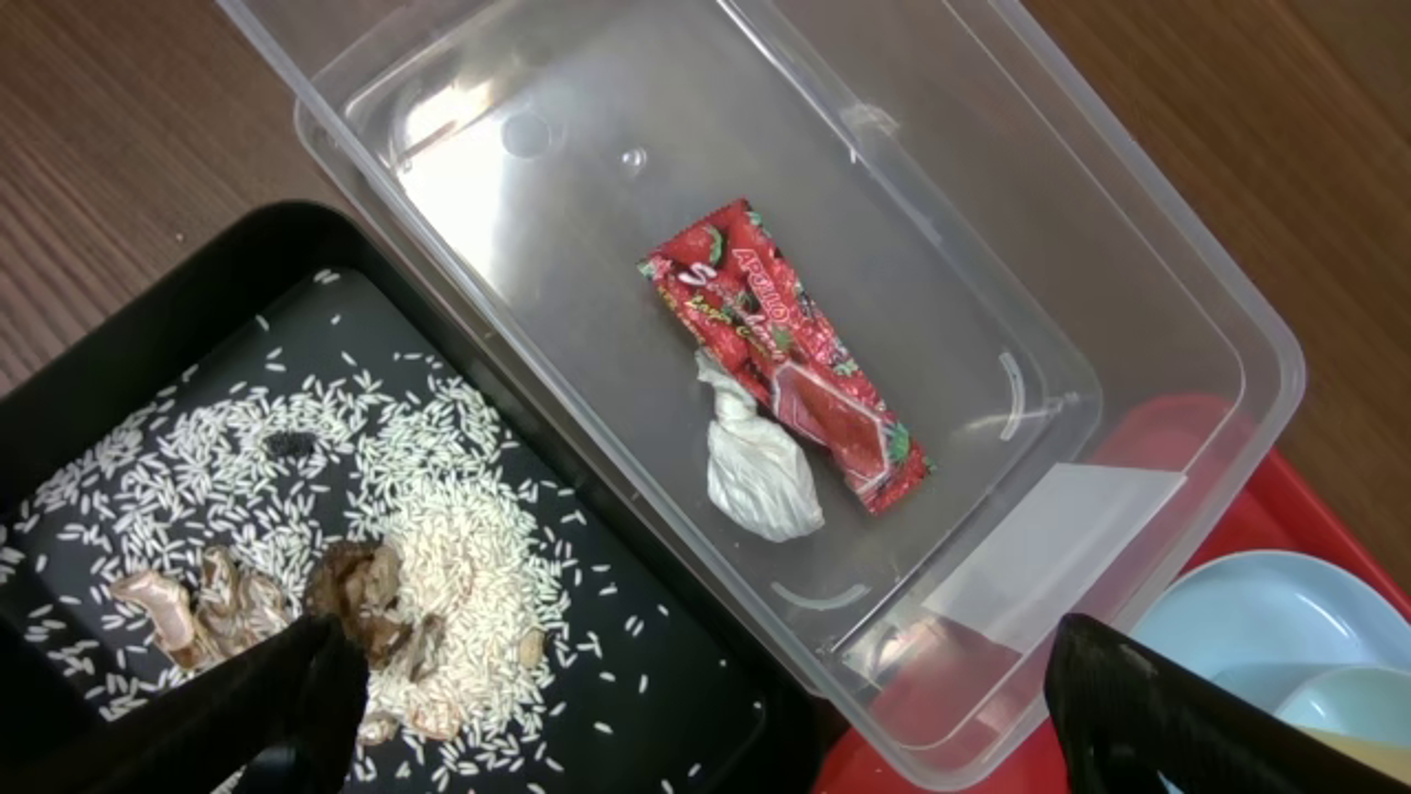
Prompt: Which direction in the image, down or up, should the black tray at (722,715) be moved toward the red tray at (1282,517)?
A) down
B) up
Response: B)

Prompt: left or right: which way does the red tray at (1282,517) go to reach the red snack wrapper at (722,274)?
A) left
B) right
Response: A)

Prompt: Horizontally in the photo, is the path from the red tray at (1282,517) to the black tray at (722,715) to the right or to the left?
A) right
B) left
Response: B)

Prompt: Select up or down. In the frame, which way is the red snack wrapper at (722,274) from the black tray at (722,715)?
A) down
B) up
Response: B)

